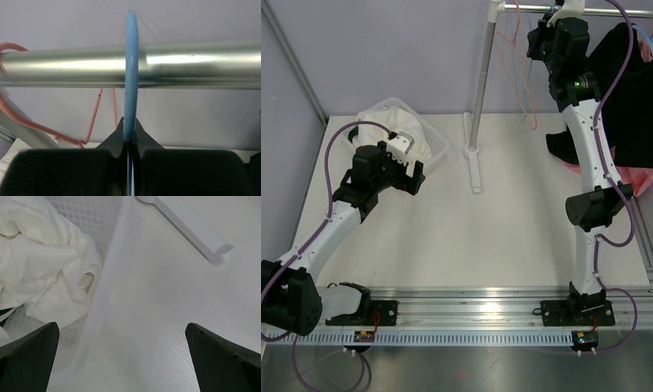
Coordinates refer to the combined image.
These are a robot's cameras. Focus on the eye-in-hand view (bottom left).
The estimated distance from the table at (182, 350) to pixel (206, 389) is 20.9 cm.
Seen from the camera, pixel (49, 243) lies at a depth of 29.7 cm.
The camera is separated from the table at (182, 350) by 32.0 cm.
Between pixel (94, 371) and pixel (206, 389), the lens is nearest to pixel (206, 389).
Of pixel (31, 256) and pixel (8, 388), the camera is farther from pixel (31, 256).
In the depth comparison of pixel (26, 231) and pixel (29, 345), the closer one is pixel (29, 345).
